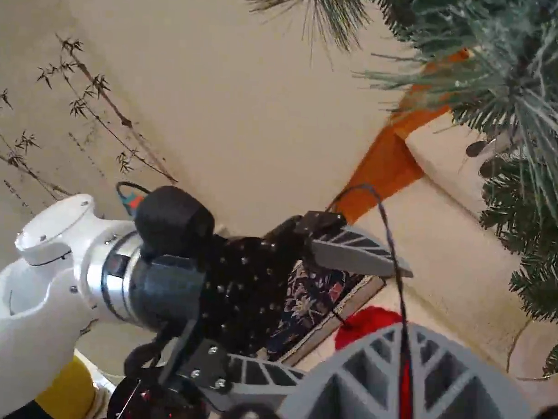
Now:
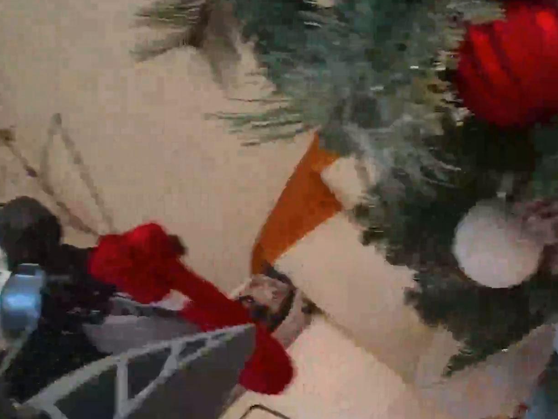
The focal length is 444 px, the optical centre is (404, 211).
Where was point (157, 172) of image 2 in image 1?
[247, 127]
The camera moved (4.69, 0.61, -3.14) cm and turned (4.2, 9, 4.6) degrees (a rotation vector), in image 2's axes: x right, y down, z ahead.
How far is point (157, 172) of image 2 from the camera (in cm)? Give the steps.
In image 1: (247, 127)
Lens distortion: too large to triangulate
Depth by eye ≈ 147.0 cm
